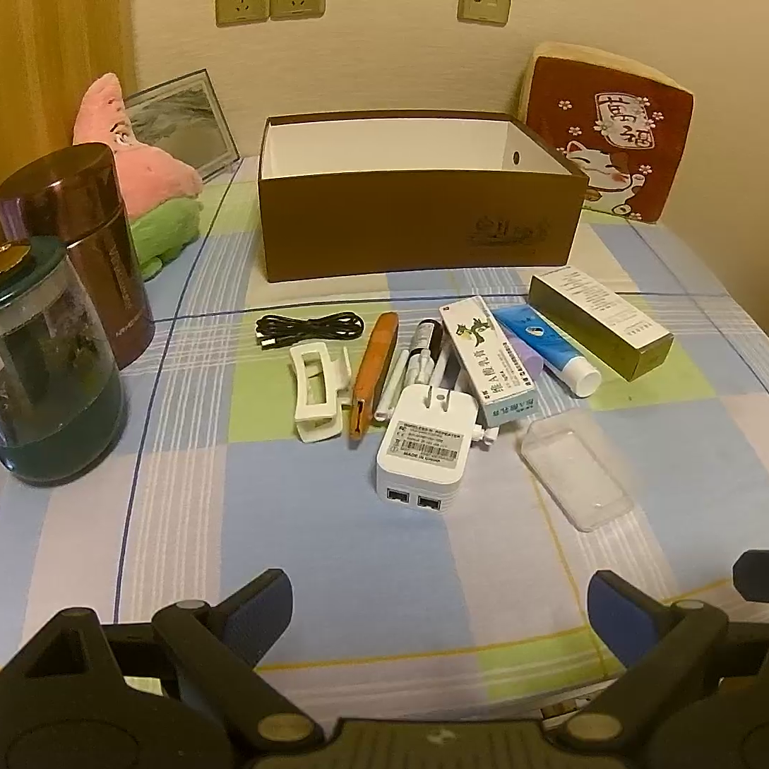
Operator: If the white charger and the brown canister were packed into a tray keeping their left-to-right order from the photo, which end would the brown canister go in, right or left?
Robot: Left.
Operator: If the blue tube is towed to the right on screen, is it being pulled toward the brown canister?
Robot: No.
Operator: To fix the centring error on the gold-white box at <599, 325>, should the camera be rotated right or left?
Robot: Right.
